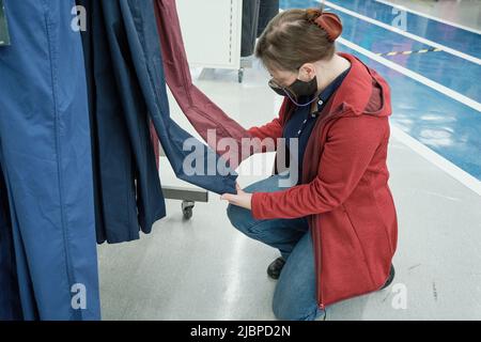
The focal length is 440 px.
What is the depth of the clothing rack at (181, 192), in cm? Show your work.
Endpoints: (159, 152), (208, 201)
Actual span ≈ 28.8 cm
Span in the image = √((208 − 159)² + (201 − 152)²) = 69 px
Distance from the camera = focal length × actual span / span in the image = 440 × 28.8 / 69 = 183.7 cm
